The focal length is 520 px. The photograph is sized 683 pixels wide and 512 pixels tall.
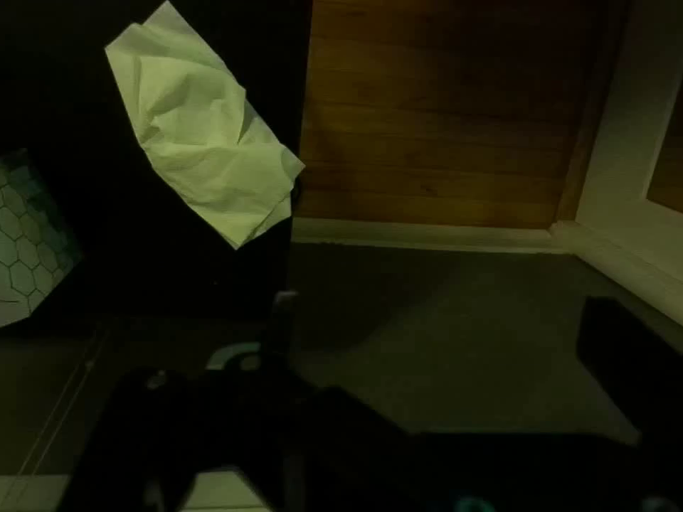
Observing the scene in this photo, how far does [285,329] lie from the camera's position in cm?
13.6

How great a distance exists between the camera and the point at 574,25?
91.8 cm

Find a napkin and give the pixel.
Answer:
(199, 127)

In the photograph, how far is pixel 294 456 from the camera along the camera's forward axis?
3.72 inches

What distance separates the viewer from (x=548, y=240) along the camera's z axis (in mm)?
1155

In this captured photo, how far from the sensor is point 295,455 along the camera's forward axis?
9.4 cm
